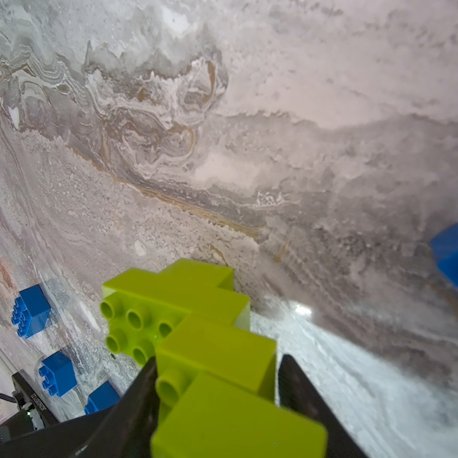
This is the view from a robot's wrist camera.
Operator: If they were exactly equal in size, which would fill less of the frame: the blue brick at pixel 103,398 or the lime-green lego at pixel 207,345?
Robot: the blue brick
Operator: To put a marker next to the blue brick at pixel 103,398 on the side nearest the lime-green lego at pixel 207,345, should it go on the right or left of the blue brick at pixel 103,398 in the photo?
Robot: right
Operator: If the lens is focused on the lime-green lego at pixel 207,345, should I tell the photographer to turn the focus nearer or farther to sharpen the blue brick at pixel 103,398?
Robot: farther
Operator: In this photo, which edge of the lime-green lego at pixel 207,345 faces toward the blue brick at pixel 103,398: left or right?
Robot: left
